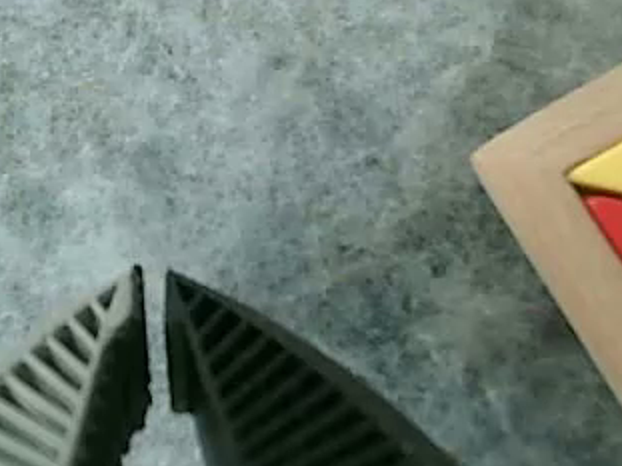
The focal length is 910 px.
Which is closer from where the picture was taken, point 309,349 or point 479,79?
point 309,349

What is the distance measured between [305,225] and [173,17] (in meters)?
0.044

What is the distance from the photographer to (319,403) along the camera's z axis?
0.334 feet

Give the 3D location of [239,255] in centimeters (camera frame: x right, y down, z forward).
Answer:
(-1.3, 0.4, 15.9)

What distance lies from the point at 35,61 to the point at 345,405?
98mm

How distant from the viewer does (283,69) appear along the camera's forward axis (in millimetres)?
158

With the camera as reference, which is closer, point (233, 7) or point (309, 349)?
point (309, 349)

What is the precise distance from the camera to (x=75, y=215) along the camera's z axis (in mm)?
164

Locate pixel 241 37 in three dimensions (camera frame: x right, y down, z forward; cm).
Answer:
(-1.2, -3.5, 15.8)

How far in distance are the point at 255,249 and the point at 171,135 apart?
0.083 ft

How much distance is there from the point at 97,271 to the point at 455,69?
0.237 ft

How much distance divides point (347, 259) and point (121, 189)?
43 mm

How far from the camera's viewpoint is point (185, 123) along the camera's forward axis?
0.525 feet

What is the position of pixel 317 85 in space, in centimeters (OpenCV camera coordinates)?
(0.1, -2.6, 15.8)

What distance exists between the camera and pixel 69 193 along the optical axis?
164mm

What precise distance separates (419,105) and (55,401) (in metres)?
0.081

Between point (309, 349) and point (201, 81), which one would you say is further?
point (201, 81)

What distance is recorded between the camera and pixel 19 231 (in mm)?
165

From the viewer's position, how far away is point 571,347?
15.4cm

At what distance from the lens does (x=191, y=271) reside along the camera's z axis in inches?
6.31

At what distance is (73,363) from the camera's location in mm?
108
